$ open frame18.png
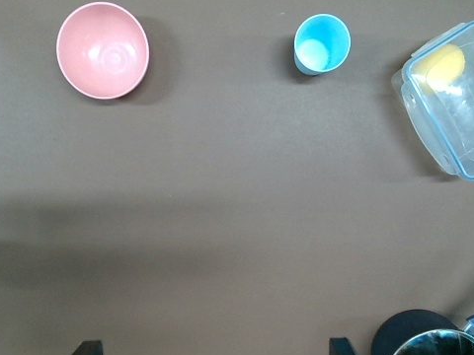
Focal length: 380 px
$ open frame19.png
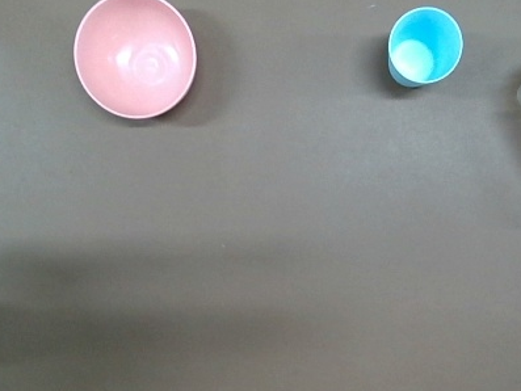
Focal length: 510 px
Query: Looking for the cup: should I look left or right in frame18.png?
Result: right
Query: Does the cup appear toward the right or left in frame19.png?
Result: right
